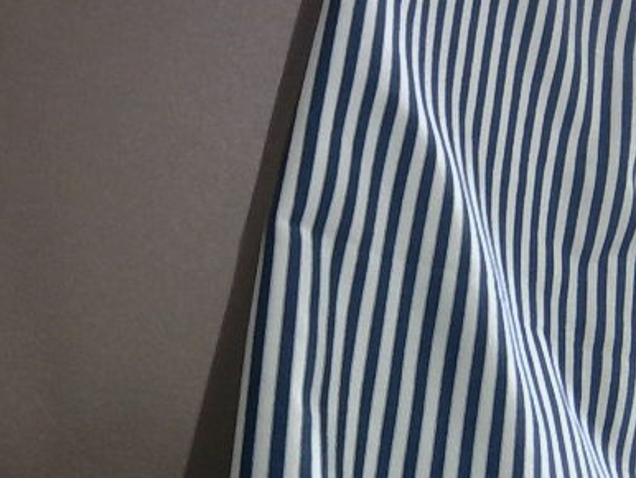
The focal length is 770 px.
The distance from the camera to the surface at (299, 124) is 0.19 metres.
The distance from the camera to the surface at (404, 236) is 0.19 metres.
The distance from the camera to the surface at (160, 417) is 0.15 metres.
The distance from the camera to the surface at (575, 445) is 0.20 metres.
